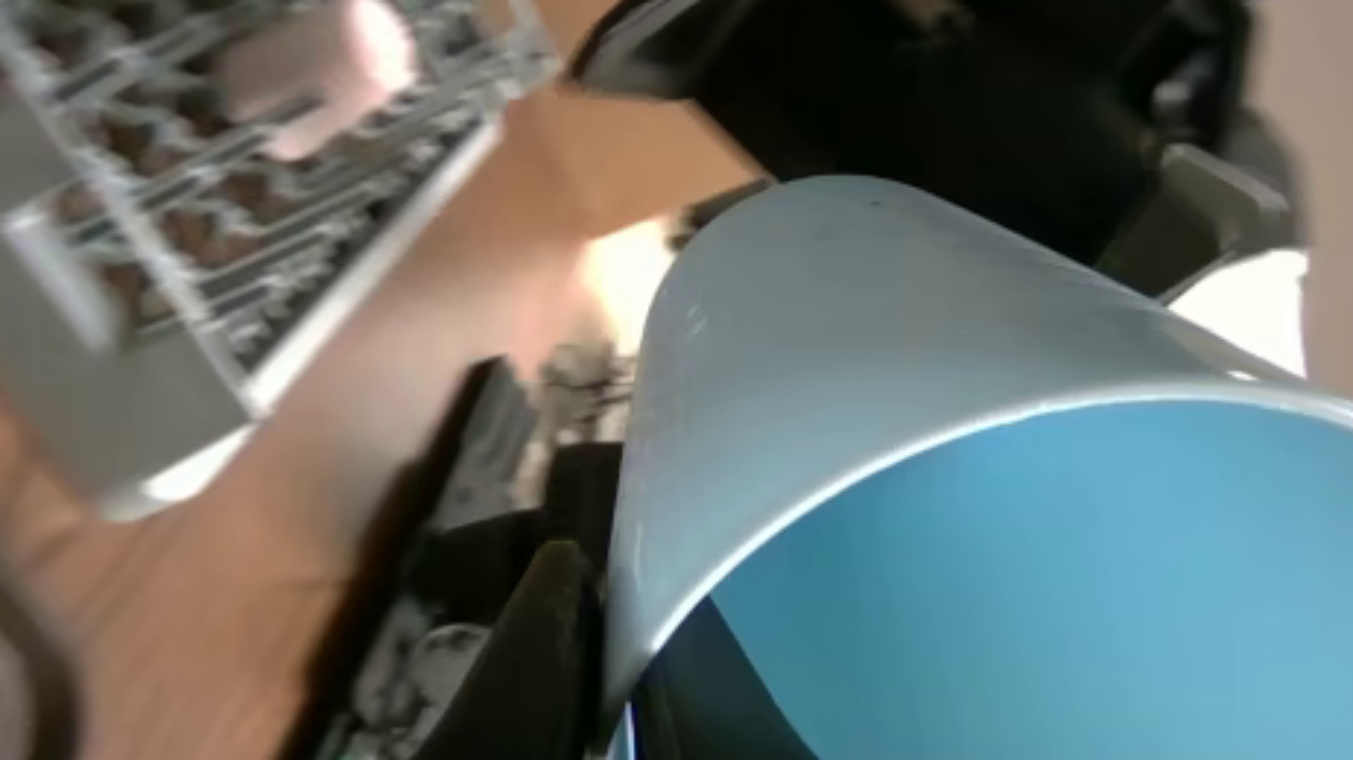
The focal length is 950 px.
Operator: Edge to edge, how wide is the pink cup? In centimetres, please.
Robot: 6.8 cm
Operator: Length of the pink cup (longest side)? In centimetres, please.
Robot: 10.6 cm
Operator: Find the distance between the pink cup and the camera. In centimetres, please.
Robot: 49.4 cm
